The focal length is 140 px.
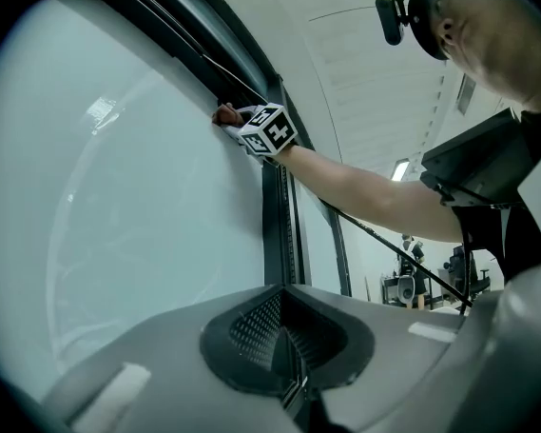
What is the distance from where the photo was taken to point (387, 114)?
1.233 m

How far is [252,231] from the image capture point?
1.242ft

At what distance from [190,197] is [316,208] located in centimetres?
117.6

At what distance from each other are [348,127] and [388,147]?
91.5cm

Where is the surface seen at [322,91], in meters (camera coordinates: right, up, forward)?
(0.470, 1.187, 1.045)

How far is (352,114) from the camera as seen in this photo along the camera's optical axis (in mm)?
1332

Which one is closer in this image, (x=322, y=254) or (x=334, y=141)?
(x=322, y=254)

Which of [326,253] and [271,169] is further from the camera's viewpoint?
[326,253]

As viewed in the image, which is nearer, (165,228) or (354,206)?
(165,228)

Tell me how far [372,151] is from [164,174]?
8.587 feet

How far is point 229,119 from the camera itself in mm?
307

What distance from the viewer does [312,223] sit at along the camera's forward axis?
0.999 meters

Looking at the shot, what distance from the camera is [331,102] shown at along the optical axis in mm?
1154

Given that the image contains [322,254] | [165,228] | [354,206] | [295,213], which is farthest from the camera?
[322,254]

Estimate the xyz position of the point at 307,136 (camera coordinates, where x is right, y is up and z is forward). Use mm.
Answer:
(424, 947, 1523)

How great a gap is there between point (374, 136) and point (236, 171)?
222.0 centimetres

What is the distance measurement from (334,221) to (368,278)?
66.48 inches

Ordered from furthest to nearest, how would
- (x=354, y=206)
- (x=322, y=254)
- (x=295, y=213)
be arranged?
1. (x=322, y=254)
2. (x=295, y=213)
3. (x=354, y=206)

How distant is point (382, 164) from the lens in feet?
6.853

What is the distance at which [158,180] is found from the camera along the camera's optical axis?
195 mm

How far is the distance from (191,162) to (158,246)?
0.544 ft

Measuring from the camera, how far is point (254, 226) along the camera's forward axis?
39.4 centimetres

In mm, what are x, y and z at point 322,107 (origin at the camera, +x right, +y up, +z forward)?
(515, 1127, 1196)
